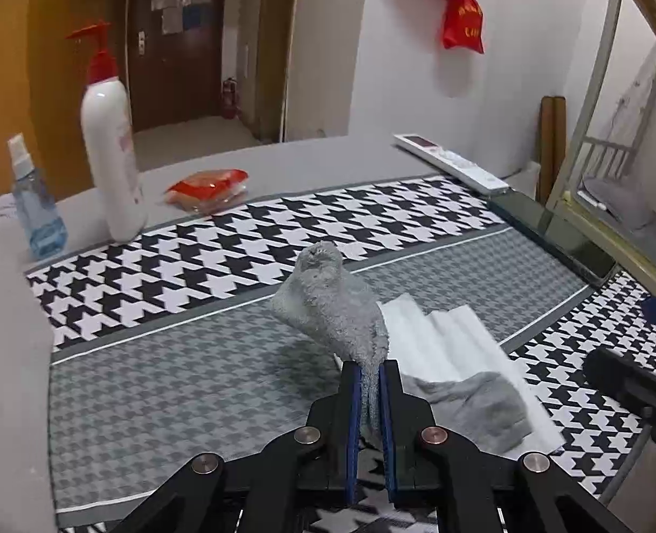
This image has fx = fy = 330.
does the point at <353, 513> exceed 7.8 cm in distance from the camera
True or false?
True.
What is the distance between the camera and the point at <587, 183>?
It's 111.7 cm away.
What's the depth of the point at <407, 466> in this frame?
Around 6.5 cm.
How far is the point at <139, 101> from me, looking through this camera?
The depth is 280.5 cm.
Determine the additional camera distance of the point at <600, 199> over the point at <134, 316>.
Looks like 85.1 cm.
Give me the range from the camera to the point at <279, 337>.
That's 20.0 cm.
Compute the norm of the vector from the point at <279, 337> to the point at <587, 183>.
Around 155.0 cm, point to point.
